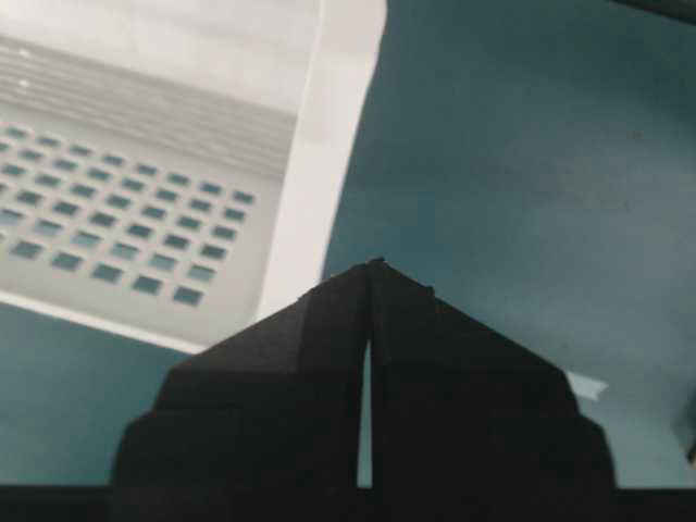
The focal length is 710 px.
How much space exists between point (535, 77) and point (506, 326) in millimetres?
126

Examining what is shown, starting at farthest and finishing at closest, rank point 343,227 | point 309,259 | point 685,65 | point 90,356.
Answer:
1. point 90,356
2. point 343,227
3. point 685,65
4. point 309,259

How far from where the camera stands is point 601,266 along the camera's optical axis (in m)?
0.337

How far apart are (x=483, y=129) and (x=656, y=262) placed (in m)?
0.105

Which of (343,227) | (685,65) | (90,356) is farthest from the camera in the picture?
(90,356)

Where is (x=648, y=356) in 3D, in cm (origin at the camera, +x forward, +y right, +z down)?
(35.7, 15.4, 4.3)

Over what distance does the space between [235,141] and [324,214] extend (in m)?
0.132

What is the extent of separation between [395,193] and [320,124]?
0.137m

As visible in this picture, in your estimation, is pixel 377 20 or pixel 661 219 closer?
pixel 377 20

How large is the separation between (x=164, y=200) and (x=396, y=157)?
10.6 centimetres

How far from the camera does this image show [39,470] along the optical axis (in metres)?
0.461

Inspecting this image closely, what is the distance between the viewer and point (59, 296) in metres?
0.248

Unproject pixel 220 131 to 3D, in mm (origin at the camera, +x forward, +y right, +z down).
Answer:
(331, -58, -66)

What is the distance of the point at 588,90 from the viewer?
0.299m

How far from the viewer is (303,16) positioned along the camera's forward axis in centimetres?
30.0

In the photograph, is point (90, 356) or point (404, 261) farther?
point (90, 356)

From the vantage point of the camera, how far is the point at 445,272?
35.0cm

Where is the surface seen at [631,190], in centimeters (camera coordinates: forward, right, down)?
(31.7, 12.9, -3.6)

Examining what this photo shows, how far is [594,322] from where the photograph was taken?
352 mm

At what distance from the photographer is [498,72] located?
300 millimetres

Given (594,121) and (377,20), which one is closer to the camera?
(377,20)

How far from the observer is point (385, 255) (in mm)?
351

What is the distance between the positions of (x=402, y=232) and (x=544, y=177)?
0.230ft
